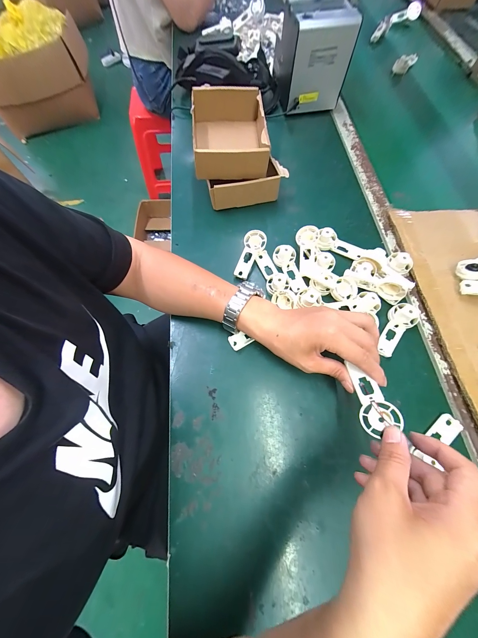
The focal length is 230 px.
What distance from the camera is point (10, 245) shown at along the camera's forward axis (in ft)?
0.63

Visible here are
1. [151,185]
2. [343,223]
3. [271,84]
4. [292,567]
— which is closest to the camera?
[292,567]

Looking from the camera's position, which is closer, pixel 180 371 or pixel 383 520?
pixel 383 520

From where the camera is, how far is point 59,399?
7.28 inches

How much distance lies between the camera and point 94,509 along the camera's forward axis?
205 mm

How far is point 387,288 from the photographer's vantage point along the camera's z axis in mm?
370

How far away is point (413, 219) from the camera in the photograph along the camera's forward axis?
1.482 feet

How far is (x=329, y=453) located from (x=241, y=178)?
0.48 m

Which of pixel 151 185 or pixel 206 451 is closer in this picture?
pixel 206 451

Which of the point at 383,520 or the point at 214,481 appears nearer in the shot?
the point at 383,520

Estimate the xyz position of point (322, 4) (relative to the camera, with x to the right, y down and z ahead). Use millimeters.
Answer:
(170, -645, 489)

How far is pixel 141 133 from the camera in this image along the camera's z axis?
1.09 meters

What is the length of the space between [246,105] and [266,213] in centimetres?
20.3

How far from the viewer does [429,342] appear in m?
0.36

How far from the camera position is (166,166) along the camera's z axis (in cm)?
147.2

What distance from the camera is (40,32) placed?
1.29 metres

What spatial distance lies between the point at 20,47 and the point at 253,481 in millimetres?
2377

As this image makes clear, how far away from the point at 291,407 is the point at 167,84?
1232 mm

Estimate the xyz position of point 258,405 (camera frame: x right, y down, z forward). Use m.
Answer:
(0.027, 0.128, 0.328)

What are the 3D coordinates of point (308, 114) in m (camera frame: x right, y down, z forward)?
(0.171, -0.507, 0.585)

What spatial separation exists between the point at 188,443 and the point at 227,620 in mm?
182

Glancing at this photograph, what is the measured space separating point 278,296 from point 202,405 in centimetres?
20.8

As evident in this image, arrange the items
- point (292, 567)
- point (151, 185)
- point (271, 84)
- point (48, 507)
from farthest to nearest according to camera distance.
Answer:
point (151, 185) → point (271, 84) → point (292, 567) → point (48, 507)
